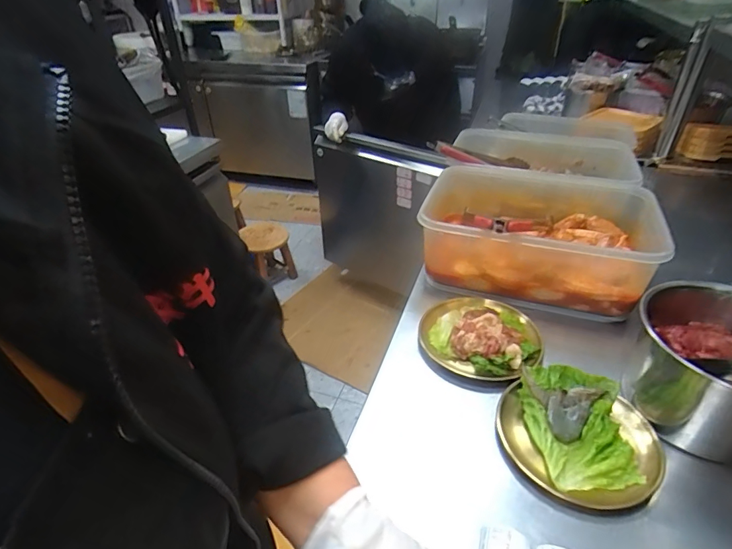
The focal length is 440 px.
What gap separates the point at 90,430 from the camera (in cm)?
15.9

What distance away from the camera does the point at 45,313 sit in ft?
0.454

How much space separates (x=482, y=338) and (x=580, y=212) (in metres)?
0.342

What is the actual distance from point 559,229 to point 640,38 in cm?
133.3

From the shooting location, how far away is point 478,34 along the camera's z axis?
7.131 ft

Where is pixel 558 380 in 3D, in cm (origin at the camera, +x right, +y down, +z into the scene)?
(23.5, 12.9, 54.1)

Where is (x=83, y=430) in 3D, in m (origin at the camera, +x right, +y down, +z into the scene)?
(-0.100, 0.055, 0.157)

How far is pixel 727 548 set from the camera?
40.5 cm

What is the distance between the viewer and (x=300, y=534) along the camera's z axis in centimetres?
31.1

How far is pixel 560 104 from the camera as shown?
1.358 m

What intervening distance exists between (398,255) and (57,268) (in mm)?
1580

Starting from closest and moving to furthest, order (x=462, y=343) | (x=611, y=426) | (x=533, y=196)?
(x=611, y=426)
(x=462, y=343)
(x=533, y=196)

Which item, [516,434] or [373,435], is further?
[373,435]

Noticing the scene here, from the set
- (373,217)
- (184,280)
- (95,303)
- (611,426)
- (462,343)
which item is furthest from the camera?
(373,217)

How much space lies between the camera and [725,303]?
20.48 inches

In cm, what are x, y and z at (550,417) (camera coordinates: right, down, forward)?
(20.8, 16.0, 49.6)

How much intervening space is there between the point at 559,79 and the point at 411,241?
806 mm

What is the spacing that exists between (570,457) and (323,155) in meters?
1.480

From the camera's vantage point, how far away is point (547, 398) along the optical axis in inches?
20.04

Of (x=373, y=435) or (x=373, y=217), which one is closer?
(x=373, y=435)

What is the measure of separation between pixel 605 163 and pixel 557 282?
406 mm

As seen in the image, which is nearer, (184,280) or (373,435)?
(184,280)

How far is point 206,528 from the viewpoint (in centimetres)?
19.9
